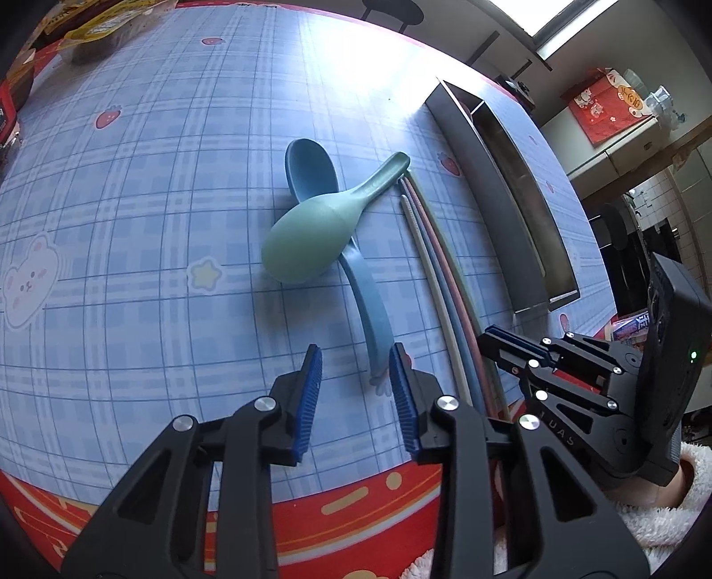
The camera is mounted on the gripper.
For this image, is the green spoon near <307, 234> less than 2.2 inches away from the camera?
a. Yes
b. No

b

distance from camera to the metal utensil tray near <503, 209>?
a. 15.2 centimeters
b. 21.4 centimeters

b

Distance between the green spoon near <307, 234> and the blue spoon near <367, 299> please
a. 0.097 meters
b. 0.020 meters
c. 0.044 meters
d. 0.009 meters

c

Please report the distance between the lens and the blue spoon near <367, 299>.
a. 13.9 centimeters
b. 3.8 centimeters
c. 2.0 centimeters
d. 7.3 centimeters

a

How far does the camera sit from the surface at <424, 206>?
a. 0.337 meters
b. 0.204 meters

b

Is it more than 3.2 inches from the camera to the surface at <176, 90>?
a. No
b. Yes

b

